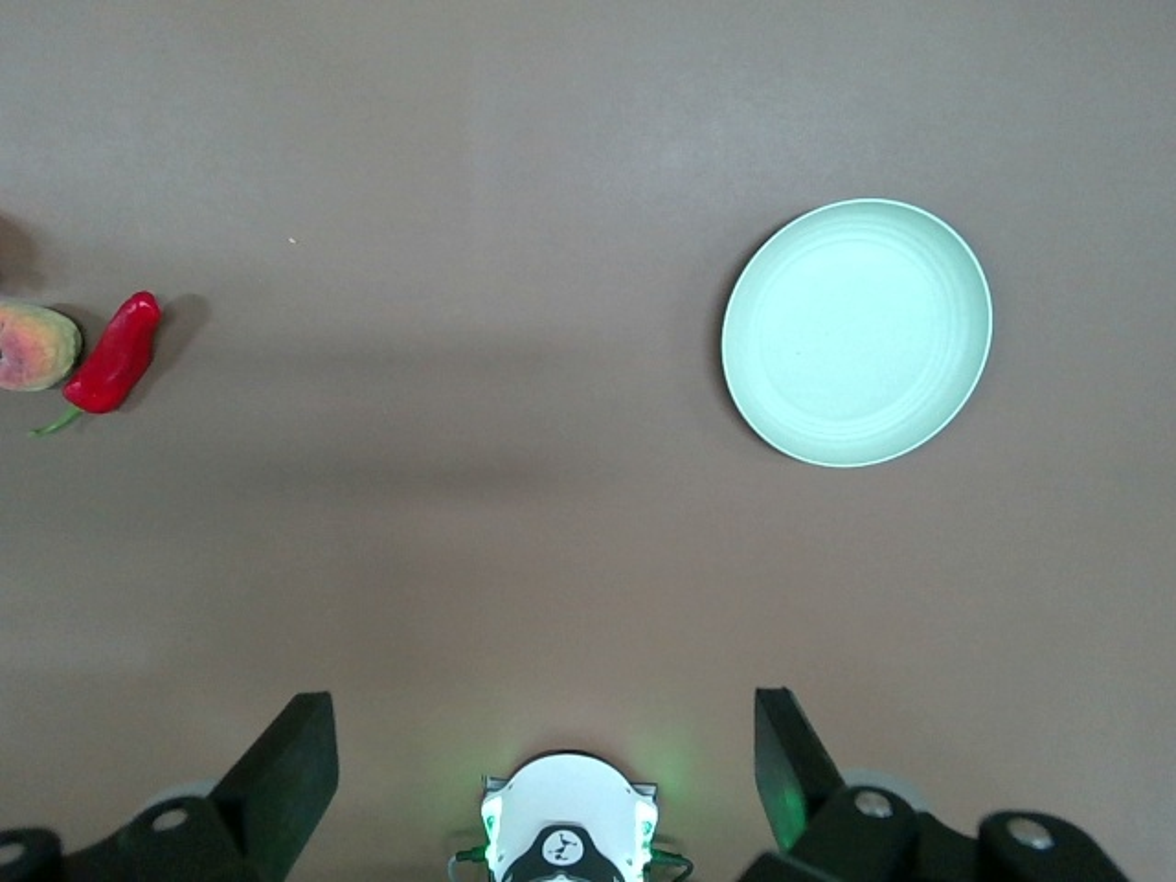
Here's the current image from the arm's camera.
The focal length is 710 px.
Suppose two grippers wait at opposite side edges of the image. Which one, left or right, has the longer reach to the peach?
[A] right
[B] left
[A]
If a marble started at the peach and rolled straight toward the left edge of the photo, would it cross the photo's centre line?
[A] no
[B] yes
[A]
